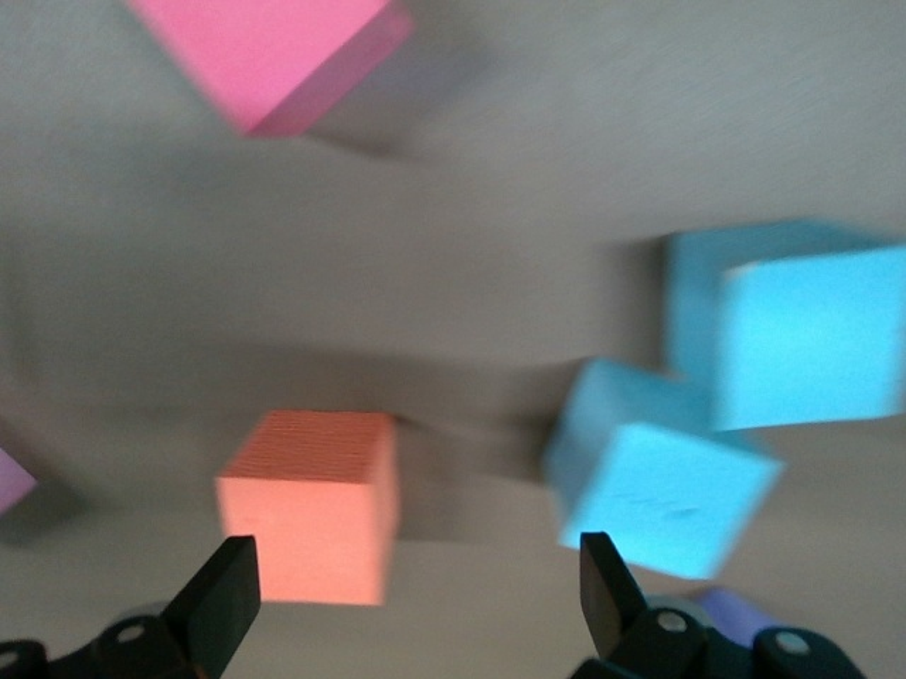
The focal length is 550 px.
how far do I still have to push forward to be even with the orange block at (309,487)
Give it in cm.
4.7 cm

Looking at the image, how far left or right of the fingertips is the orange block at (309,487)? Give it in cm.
4.5 cm left

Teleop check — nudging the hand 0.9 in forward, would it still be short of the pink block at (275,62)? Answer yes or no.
No

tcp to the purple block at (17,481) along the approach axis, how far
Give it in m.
0.117 m

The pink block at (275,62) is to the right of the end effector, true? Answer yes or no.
No

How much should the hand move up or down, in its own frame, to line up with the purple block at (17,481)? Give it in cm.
2.6 cm down

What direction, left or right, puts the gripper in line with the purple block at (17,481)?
Left

